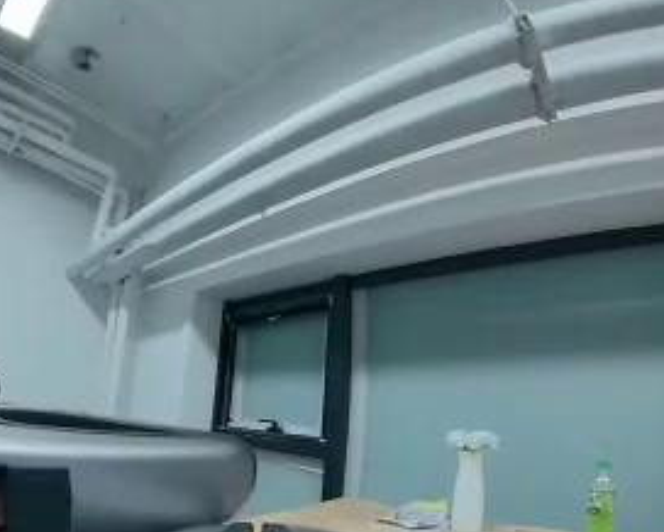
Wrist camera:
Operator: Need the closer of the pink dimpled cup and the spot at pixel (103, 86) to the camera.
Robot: No pink dimpled cup in view.
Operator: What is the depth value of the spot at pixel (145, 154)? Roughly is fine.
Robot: Roughly 3.0 meters.
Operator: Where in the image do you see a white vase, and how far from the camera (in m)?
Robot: (467, 481), 1.0 meters
